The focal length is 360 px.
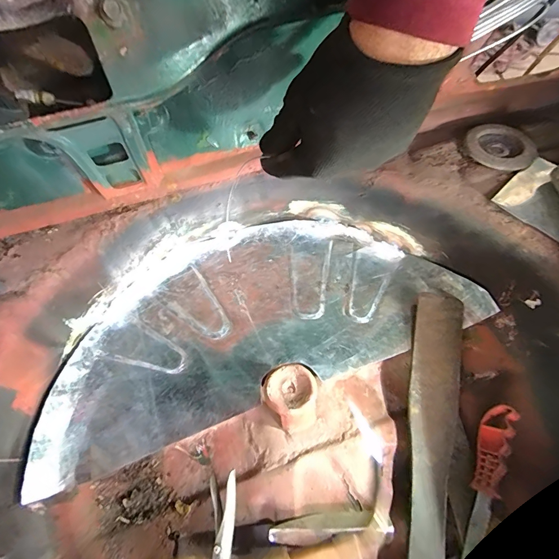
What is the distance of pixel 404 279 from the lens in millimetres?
510

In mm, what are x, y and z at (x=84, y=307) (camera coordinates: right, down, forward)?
(-247, 36, 451)

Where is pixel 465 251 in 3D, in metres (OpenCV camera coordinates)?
(0.242, -0.037, 0.464)

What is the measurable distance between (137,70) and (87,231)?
25.4cm

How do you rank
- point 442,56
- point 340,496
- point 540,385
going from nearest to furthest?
point 442,56, point 340,496, point 540,385

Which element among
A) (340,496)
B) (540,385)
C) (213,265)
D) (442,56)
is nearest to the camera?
(442,56)

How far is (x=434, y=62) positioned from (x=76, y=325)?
45.8cm

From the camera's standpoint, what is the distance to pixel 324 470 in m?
0.386

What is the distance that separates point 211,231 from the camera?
538mm

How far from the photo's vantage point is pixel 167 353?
46.4cm

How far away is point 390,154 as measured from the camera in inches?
10.22

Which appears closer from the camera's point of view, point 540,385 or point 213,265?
point 540,385

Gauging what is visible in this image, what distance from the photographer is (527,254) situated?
0.398 meters

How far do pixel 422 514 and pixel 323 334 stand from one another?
0.714ft

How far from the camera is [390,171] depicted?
0.467 meters

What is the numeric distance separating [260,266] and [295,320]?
0.106 metres

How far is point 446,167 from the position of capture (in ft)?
1.511

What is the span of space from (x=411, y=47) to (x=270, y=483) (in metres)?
0.395

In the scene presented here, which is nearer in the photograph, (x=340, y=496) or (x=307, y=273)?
(x=340, y=496)

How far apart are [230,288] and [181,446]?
0.702 feet

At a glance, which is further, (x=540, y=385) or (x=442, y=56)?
(x=540, y=385)

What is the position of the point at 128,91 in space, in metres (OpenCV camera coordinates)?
(-0.096, -0.121, 0.228)

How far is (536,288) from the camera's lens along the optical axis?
1.321ft
